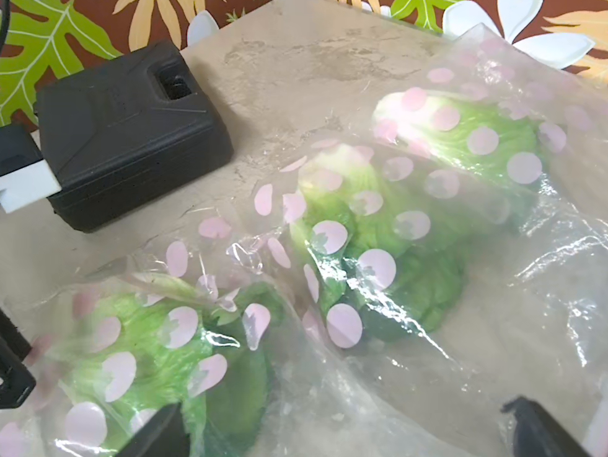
(1) I wonder if pixel 103,162 is further away from the camera than pixel 465,343.
Solution: yes
(2) Distance of pixel 100,205 from the lens?
Solution: About 467 mm.
(3) Please estimate how far pixel 0,331 lies from pixel 100,205.
Solution: The distance is about 179 mm.
(4) how much farther is pixel 369,5 compared to pixel 0,331
Solution: Just about 421 mm.
